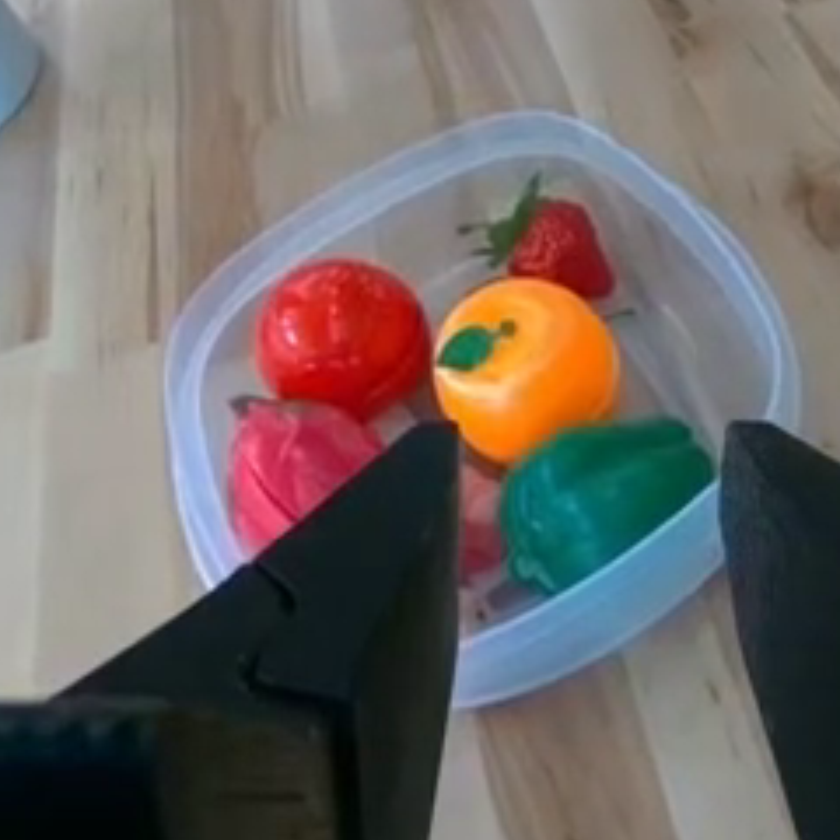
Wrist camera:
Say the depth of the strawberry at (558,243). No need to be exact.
Roughly 36 cm.
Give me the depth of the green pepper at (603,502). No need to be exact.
Roughly 27 cm.
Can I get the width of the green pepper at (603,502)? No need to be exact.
Roughly 3 cm.
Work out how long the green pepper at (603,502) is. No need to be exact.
Roughly 6 cm.
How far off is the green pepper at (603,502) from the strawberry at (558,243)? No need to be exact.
Roughly 11 cm.
